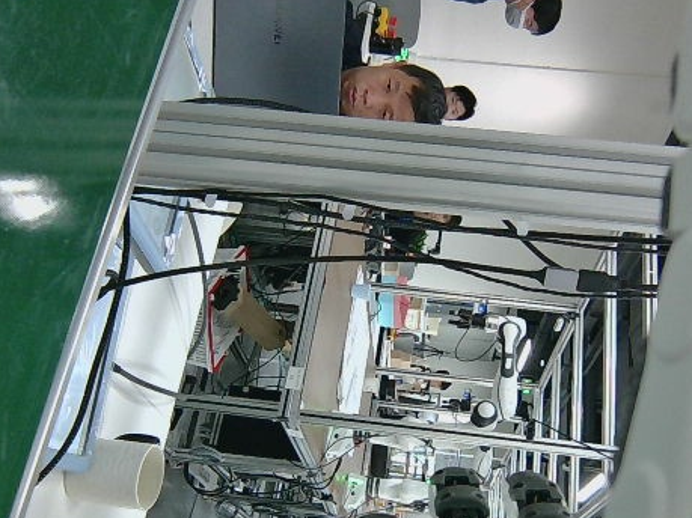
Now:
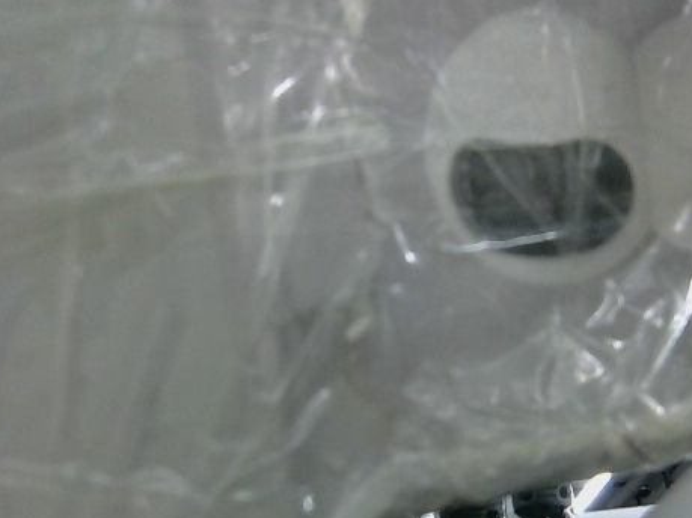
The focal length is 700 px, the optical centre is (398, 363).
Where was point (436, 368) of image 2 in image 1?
out of view
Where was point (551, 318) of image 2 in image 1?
out of view
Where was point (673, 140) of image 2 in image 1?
out of view
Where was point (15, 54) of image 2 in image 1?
out of view
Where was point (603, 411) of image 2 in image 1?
out of view
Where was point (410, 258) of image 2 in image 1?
out of view
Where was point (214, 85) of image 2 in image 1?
out of view
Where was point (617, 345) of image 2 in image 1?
out of view
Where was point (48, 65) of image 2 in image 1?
out of view
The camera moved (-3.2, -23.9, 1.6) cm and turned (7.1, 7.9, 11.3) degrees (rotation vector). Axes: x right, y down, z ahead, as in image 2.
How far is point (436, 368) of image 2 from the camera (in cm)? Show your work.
In image 1: out of view, so can't triangulate
Depth by eye ~ 16.0 cm
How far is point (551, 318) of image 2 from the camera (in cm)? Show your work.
In image 1: out of view, so can't triangulate
Depth by eye ~ 16.9 cm
